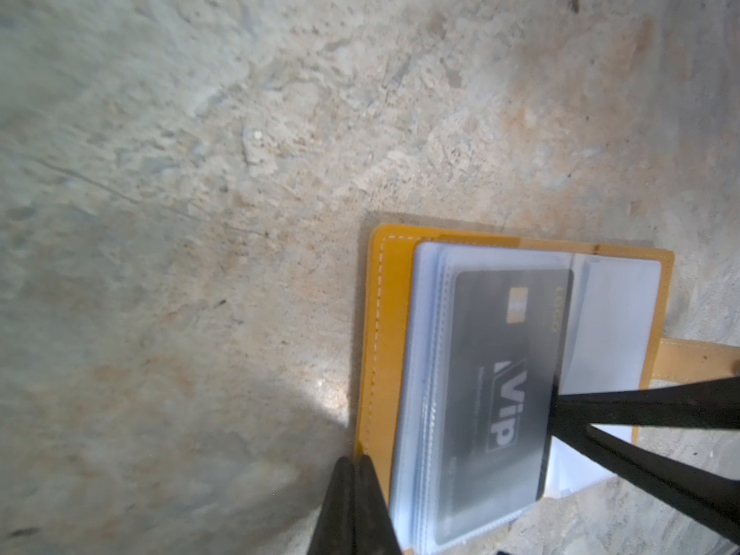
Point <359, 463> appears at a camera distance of 86 mm.
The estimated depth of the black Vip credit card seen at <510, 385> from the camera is 104 mm.
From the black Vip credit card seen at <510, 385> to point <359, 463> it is 55 mm.
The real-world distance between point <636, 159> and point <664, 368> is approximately 97 mm.
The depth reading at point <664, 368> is 159 mm.
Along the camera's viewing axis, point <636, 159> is 138 mm out.
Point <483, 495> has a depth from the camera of 105 mm.
